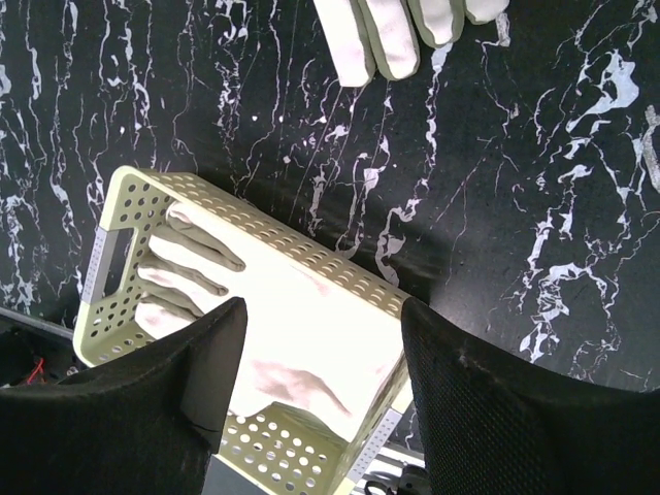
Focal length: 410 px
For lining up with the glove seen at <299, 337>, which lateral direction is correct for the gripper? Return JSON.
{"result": "left"}
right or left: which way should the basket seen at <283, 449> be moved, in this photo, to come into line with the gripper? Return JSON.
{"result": "right"}
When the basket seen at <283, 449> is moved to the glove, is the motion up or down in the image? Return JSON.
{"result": "up"}
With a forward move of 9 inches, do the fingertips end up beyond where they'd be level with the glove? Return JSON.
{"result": true}
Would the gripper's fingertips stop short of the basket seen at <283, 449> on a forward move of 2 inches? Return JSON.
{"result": false}
